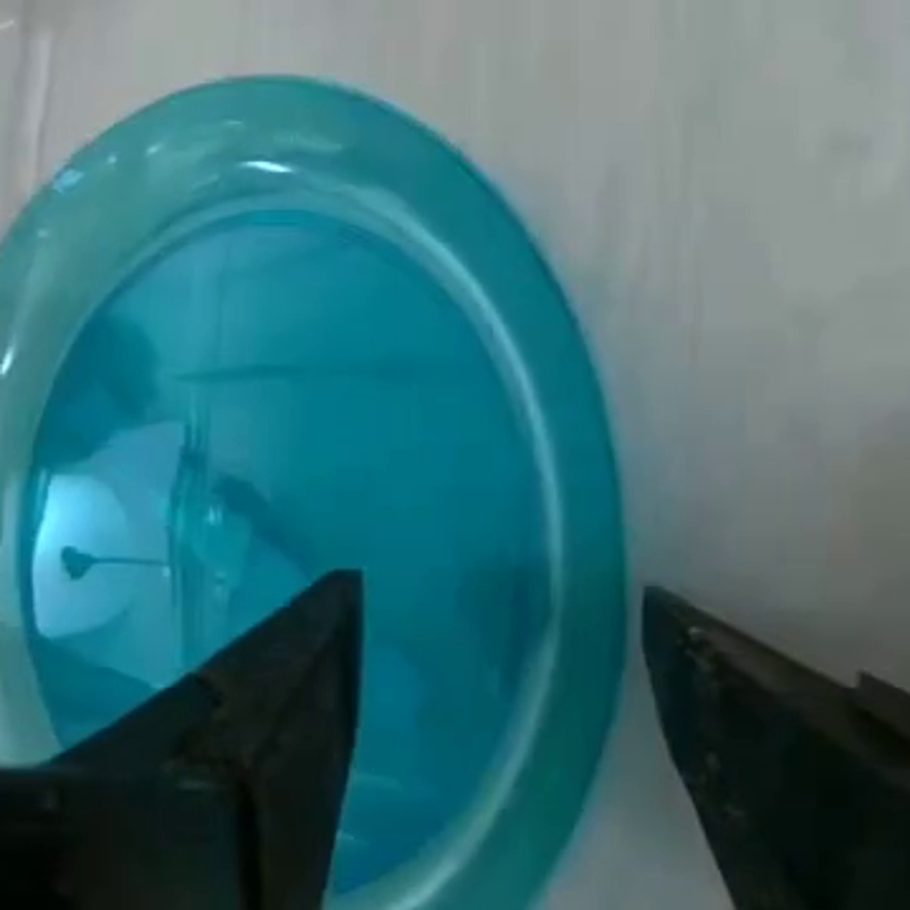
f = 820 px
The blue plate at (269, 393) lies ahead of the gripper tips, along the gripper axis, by 32 mm.
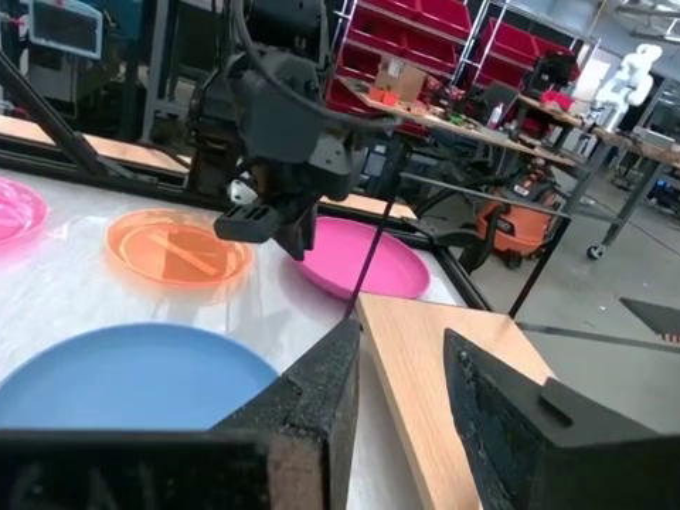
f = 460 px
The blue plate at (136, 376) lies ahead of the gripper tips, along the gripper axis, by 186 mm.
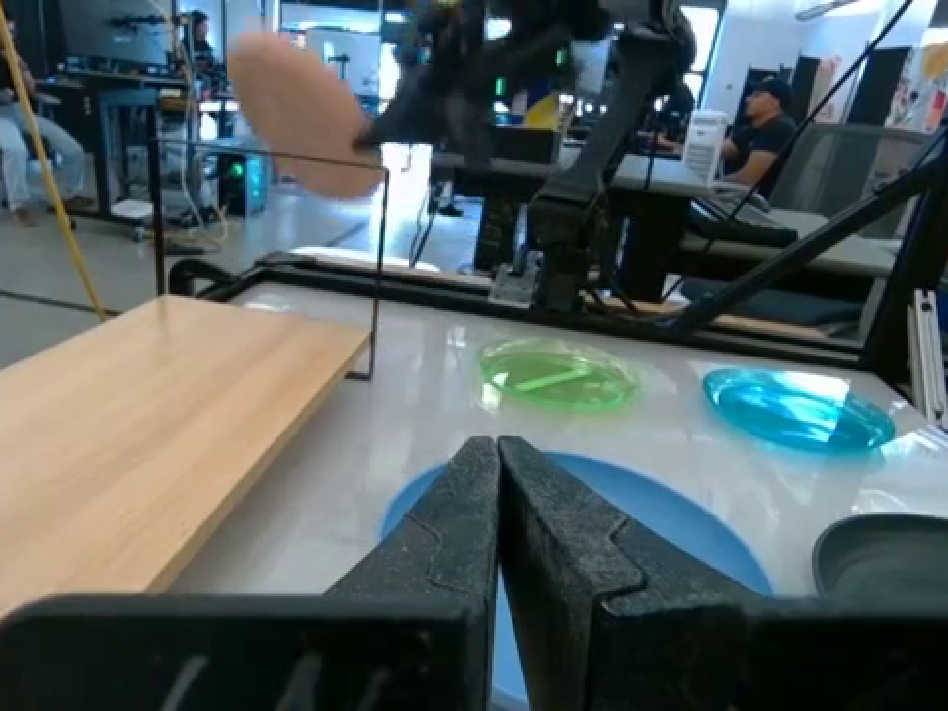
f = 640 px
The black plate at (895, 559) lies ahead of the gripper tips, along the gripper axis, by 214 mm.
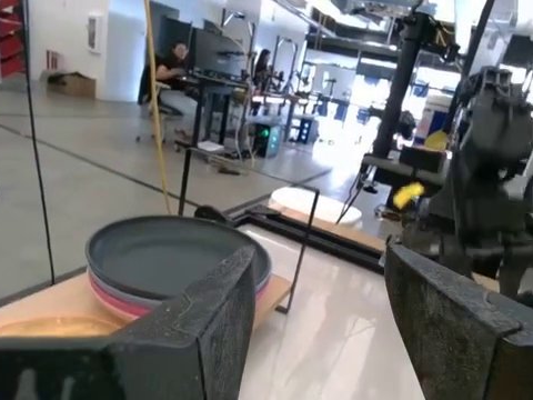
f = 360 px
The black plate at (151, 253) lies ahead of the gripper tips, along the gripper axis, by 299 mm.
